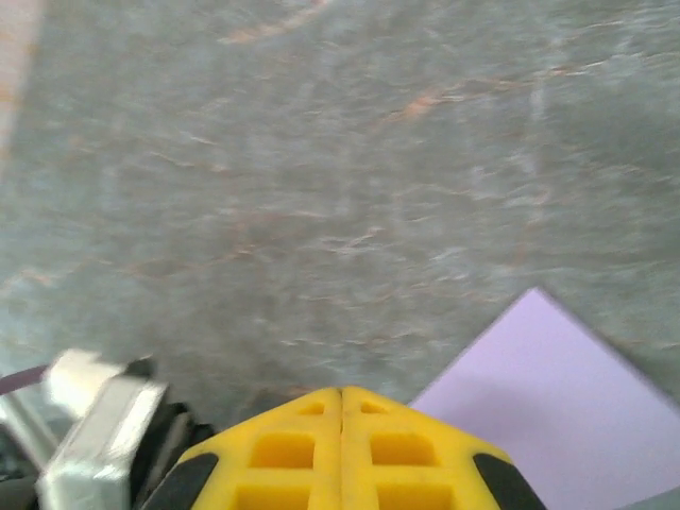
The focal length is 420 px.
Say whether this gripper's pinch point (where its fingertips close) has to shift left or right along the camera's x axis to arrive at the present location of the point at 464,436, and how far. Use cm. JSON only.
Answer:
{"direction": "right", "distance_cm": 2.0}

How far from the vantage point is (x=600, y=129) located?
18.4cm

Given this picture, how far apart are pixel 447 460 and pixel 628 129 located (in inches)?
7.06

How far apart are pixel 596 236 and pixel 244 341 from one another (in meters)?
0.214

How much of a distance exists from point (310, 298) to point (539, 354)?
131mm

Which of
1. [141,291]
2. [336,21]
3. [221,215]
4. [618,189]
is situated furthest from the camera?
[141,291]

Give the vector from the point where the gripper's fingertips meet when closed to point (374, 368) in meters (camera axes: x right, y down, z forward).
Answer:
(0.016, 0.029, 0.135)

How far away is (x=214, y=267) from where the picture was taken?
0.303m

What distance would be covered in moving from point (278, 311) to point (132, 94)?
0.269 m

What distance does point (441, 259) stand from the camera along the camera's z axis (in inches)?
8.48

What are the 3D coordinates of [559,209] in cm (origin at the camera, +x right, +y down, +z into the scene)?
(9.9, -1.9, 18.9)

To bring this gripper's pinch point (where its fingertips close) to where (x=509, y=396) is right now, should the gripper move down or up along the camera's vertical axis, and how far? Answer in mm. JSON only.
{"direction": "down", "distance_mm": 31}

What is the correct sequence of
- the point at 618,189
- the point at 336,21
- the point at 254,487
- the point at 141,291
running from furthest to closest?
the point at 141,291 → the point at 336,21 → the point at 618,189 → the point at 254,487

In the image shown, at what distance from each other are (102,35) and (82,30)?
0.159 feet

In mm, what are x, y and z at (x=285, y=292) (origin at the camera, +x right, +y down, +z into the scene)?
(-38, 26, 266)

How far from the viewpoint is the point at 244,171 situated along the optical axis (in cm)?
29.7

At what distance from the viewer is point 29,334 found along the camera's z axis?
0.439 m

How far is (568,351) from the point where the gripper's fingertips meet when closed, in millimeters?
126

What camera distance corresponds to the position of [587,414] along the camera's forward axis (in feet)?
0.552

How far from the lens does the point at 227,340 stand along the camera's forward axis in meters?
0.288

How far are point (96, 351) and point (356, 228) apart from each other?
0.282 metres

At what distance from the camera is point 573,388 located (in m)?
0.173

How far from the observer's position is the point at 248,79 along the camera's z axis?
0.305 m

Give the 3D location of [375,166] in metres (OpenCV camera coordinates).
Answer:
(0.018, -0.049, 0.241)

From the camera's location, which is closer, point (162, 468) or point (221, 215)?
point (162, 468)

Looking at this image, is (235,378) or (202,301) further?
(202,301)

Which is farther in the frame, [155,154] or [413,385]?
[155,154]
